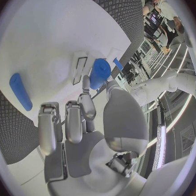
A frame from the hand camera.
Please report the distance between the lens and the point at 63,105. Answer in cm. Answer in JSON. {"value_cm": 17.3}
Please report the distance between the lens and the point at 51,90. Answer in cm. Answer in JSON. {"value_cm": 9.2}
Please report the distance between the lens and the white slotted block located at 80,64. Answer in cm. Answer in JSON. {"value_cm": 9.5}
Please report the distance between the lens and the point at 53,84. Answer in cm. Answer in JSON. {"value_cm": 8.7}
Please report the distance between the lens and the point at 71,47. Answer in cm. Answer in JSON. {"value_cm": 6.6}
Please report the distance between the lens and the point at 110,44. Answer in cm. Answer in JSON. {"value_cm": 12.3}
